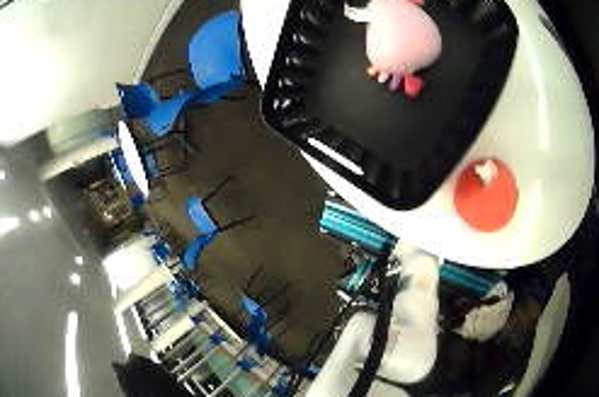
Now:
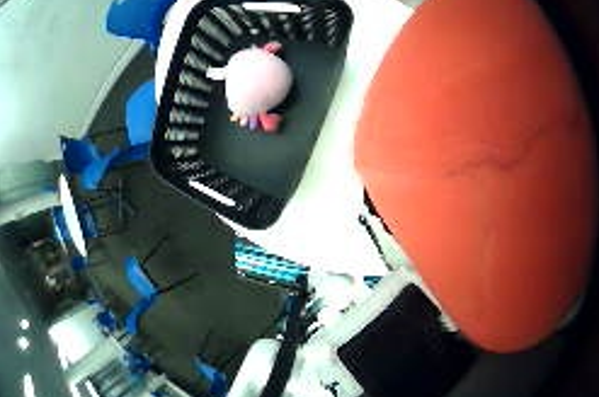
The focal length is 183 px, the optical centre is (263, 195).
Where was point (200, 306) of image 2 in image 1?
[254, 244]
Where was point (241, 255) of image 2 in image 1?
[330, 214]
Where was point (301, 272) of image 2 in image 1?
[388, 241]
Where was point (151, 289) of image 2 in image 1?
[211, 227]
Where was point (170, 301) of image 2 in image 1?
[228, 239]
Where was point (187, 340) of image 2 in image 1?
[236, 273]
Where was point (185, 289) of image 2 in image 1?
[243, 228]
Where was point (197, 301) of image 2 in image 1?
[252, 240]
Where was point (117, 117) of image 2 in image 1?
[176, 58]
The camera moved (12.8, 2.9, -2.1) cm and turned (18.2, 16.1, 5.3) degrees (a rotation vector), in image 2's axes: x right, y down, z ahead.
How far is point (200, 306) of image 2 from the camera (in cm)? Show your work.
Same point in image 1: (254, 244)
Lens distortion: too large to triangulate
Estimated depth ≈ 188.8 cm
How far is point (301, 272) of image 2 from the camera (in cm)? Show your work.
Same point in image 1: (388, 241)
Lens distortion: too large to triangulate
Estimated depth ≈ 46.9 cm
